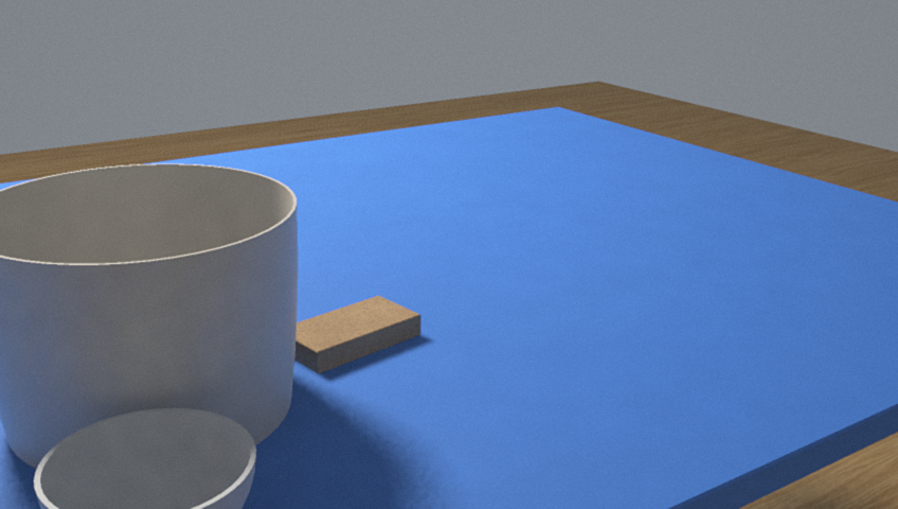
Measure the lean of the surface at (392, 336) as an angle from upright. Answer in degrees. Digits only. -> 0
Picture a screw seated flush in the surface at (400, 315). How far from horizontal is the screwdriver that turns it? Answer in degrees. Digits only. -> 88
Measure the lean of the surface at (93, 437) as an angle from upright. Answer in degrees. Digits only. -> 7
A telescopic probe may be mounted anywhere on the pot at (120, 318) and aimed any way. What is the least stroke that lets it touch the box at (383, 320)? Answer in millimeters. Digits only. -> 18
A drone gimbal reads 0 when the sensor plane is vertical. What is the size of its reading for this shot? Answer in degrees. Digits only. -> 21
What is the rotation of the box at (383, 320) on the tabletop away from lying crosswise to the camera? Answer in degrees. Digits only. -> 43
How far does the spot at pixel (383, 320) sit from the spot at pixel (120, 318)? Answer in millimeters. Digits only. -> 309
